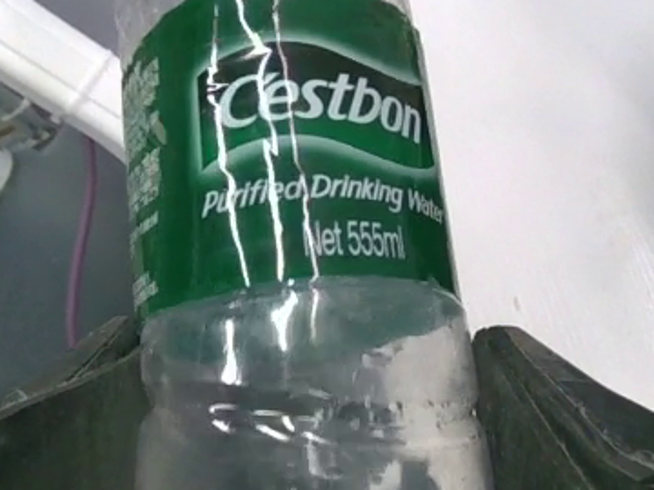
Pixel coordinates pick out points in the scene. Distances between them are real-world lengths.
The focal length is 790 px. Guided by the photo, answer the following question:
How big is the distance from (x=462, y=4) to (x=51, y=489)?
0.66 m

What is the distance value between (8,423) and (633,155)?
1.771 feet

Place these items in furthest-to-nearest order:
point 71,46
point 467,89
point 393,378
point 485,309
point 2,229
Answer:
point 2,229, point 467,89, point 485,309, point 71,46, point 393,378

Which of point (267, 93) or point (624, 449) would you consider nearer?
point (624, 449)

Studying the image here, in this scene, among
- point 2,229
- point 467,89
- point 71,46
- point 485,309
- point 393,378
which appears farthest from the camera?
point 2,229

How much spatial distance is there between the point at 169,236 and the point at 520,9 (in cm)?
59.4

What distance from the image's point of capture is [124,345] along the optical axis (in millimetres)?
122

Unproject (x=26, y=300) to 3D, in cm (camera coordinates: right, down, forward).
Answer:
(-29.9, 5.5, 78.1)

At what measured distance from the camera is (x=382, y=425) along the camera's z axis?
113 mm

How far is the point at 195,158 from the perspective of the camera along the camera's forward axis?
4.92 inches

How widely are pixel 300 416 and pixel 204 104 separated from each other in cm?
5.2

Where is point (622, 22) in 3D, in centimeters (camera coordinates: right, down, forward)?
(23.0, -17.3, 60.2)

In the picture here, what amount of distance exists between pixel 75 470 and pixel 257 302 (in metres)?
0.04

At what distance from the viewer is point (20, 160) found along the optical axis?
876 millimetres

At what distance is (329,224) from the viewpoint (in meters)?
0.12

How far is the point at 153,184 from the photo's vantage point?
130 millimetres

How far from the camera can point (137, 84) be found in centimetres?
13.9

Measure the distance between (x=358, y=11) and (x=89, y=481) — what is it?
87 millimetres

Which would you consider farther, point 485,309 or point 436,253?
point 485,309

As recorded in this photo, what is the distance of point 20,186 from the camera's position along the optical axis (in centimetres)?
85.9

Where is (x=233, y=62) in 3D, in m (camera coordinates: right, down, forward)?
(-0.015, -0.030, 0.128)

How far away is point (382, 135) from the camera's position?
5.10 inches

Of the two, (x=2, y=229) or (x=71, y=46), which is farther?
(x=2, y=229)
